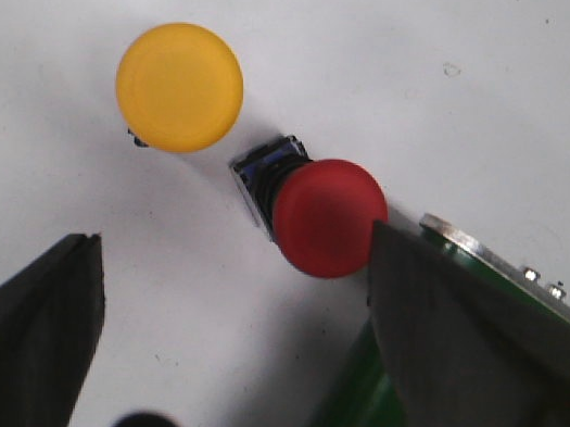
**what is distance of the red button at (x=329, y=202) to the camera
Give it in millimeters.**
The depth is 171 mm.

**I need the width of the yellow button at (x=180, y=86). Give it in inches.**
It measures about 1.5 in.

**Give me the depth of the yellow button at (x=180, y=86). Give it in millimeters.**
Maybe 160 mm.

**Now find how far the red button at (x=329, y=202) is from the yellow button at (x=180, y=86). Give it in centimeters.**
Approximately 6.0 cm.

